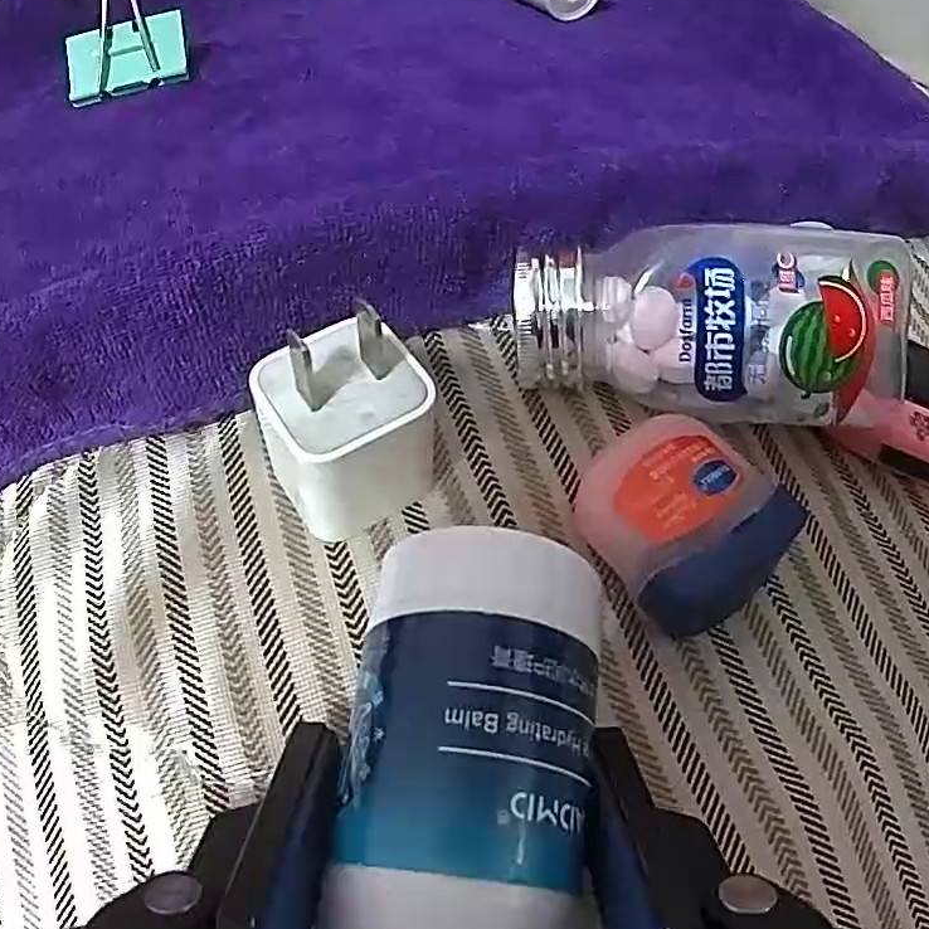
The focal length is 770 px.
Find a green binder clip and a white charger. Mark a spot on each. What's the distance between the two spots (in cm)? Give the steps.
Green binder clip: at (127, 57), depth ≈ 20.3 cm
White charger: at (344, 403), depth ≈ 12.7 cm
Difference in the image plane ≈ 16.8 cm
Depth difference = 20.3 - 12.7 = 7.6 cm
Straight-line distance = √(difference in the image plane² + depth difference²) = √(16.8² + 7.6²) = 18.4 cm
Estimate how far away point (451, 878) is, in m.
0.083
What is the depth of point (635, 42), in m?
0.239
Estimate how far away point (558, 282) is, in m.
0.140
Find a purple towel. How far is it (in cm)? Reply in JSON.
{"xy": [9, 278], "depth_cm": 16.9}
